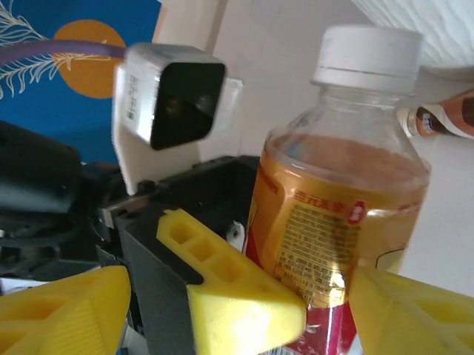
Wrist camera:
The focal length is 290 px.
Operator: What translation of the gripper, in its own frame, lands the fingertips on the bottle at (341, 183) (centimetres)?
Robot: right 2.9, up 3.4 and forward 0.4
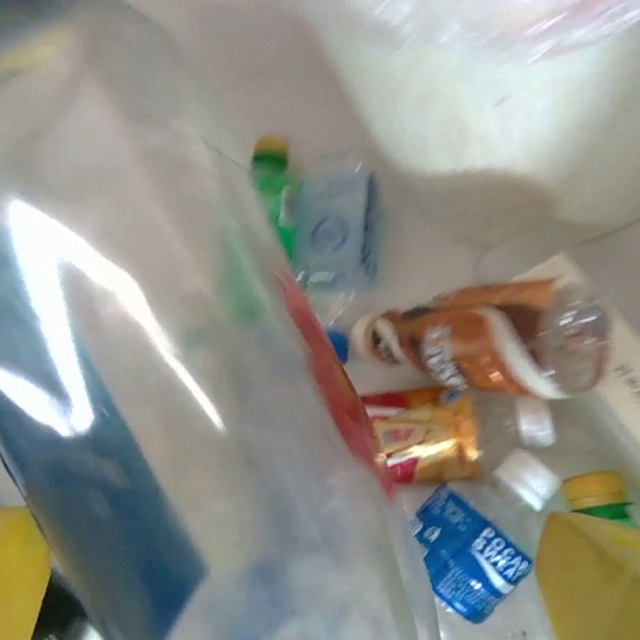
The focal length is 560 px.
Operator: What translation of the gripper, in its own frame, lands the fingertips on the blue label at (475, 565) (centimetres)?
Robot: right 9.2, down 15.6 and forward 13.1
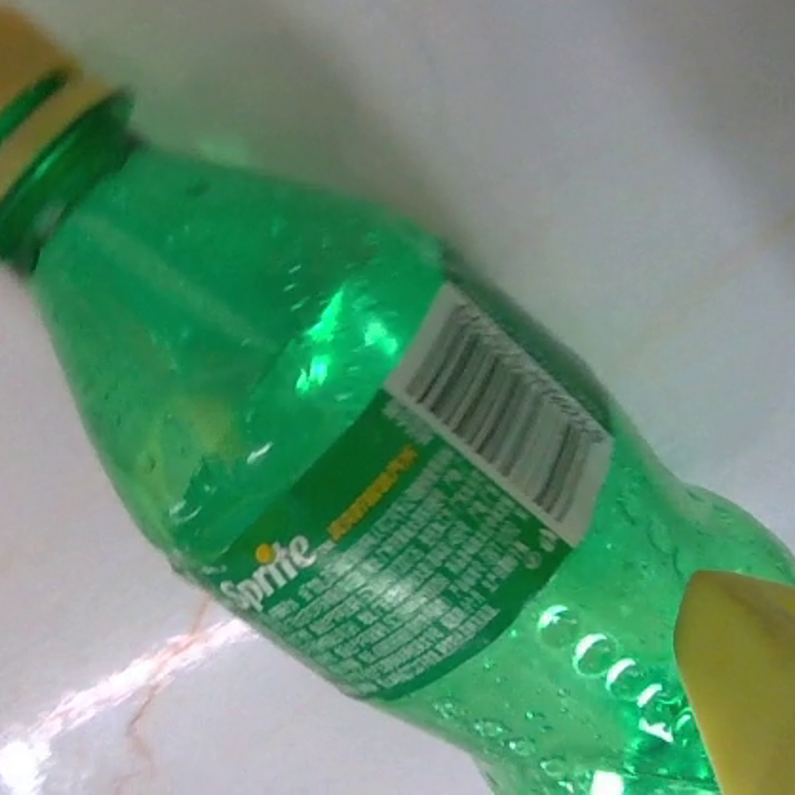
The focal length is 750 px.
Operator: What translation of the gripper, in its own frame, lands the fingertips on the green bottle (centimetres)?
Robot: right 2.0, up 0.8 and forward 0.3
